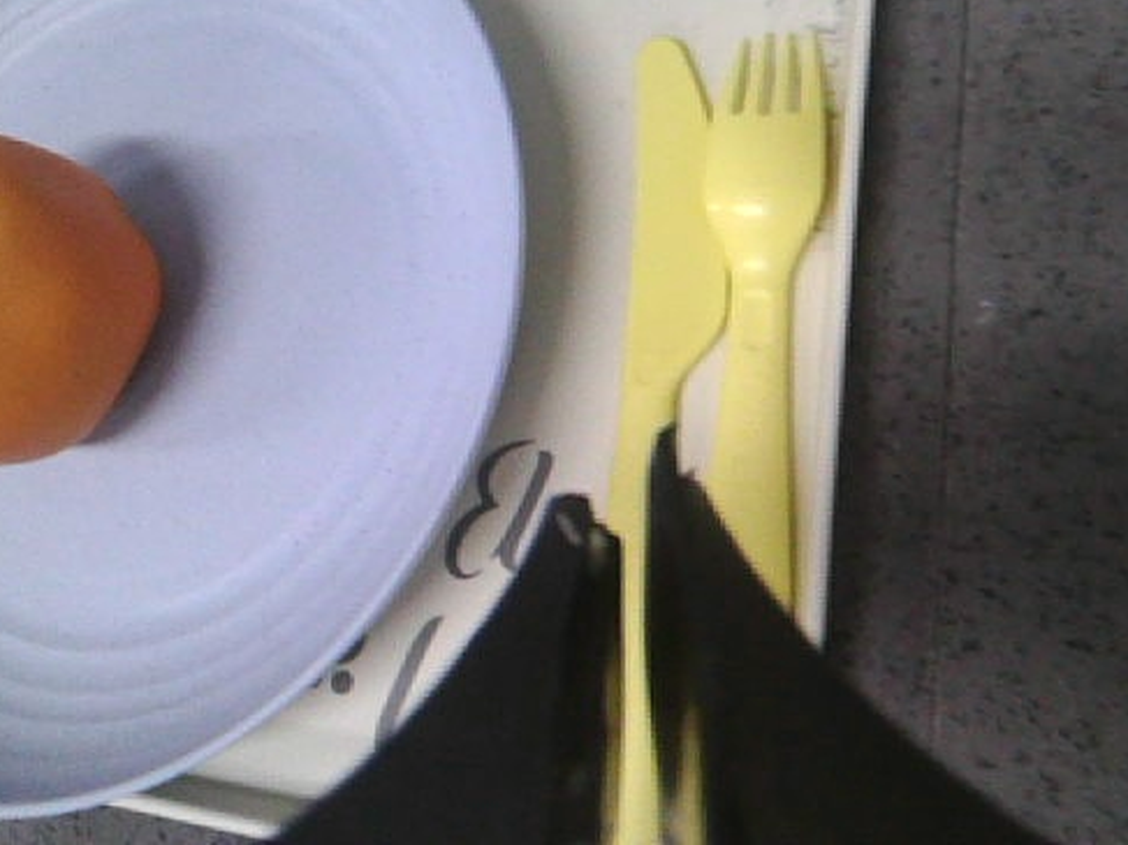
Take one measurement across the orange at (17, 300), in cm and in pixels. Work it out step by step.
Actual span ≈ 6.7 cm
Endpoints: (17, 140), (17, 459)
Span in the image = 459 − 140 = 319 px
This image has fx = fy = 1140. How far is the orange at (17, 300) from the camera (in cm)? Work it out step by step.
Distance from the camera = focal length × actual span ÷ span in the image = 1140 × 6.7 ÷ 319 = 23.9 cm
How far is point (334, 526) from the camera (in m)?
0.253
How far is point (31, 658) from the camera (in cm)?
26.3
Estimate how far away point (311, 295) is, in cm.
27.1
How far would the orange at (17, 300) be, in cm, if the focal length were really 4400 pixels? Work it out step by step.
Distance from the camera = focal length × actual span ÷ span in the image = 4400 × 6.7 ÷ 319 = 92.4 cm
